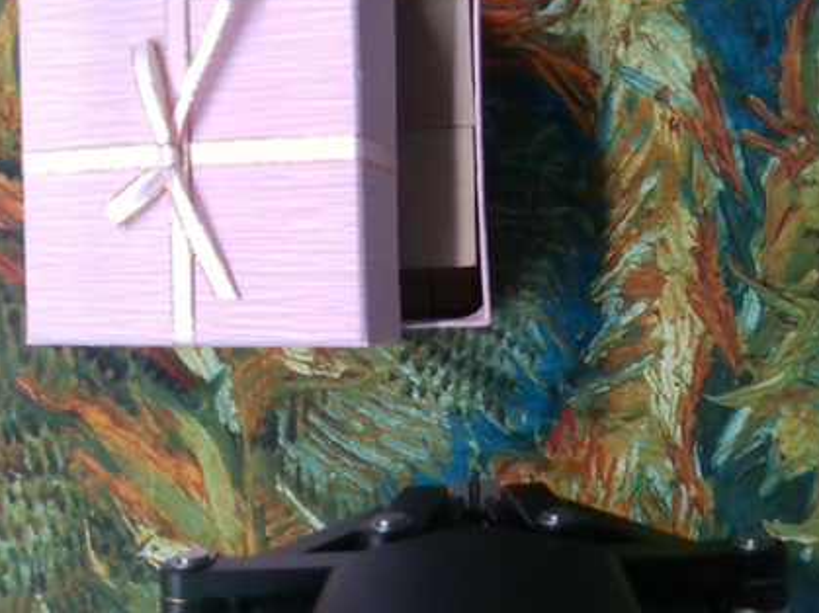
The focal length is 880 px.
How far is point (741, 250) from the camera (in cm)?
42.9
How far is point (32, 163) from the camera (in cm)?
36.1
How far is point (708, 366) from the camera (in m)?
0.428
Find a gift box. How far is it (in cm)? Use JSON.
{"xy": [253, 79], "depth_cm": 33.3}
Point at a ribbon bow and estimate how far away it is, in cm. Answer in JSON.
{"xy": [161, 180], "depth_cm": 34.4}
